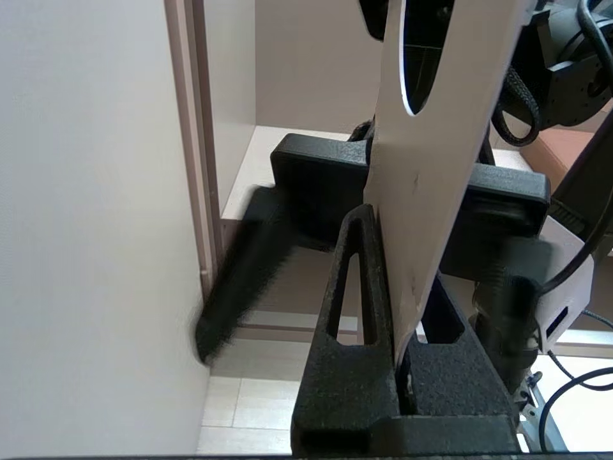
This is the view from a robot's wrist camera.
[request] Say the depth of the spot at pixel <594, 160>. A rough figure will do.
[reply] Approximately 0.35 m.
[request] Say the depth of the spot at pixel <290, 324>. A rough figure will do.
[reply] Approximately 1.20 m.
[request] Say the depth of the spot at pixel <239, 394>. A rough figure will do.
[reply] Approximately 1.07 m.
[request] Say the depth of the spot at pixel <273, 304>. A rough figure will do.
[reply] Approximately 1.24 m.
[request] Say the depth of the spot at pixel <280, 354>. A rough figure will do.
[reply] Approximately 1.17 m.
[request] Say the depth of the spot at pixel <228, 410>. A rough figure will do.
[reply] Approximately 1.03 m.
